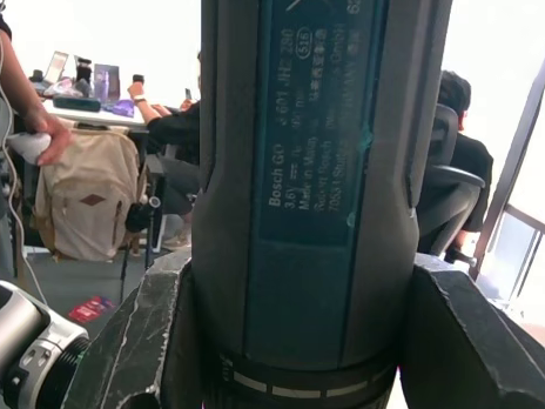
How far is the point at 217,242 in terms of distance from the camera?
70 mm

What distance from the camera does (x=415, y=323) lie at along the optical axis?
77 millimetres

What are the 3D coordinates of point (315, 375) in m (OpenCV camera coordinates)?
(0.007, 0.028, 0.075)

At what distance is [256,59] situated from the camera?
6.1 cm

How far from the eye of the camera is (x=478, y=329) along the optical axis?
0.063 metres

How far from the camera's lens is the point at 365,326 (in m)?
0.073

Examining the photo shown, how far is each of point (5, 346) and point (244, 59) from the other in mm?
313

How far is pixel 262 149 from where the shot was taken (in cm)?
6.3

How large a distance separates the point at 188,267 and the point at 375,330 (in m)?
0.033

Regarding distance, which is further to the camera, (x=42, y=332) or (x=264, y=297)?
(x=42, y=332)

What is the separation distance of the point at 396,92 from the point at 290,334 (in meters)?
0.039

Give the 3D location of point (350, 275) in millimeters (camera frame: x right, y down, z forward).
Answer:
(12, 10, 69)

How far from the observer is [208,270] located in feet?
0.238

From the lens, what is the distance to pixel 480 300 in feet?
0.227

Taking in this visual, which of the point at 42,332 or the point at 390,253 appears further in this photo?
the point at 42,332

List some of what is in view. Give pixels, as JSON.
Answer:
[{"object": "tan backpack", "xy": [85, 195]}, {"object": "office chair", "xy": [448, 205]}]
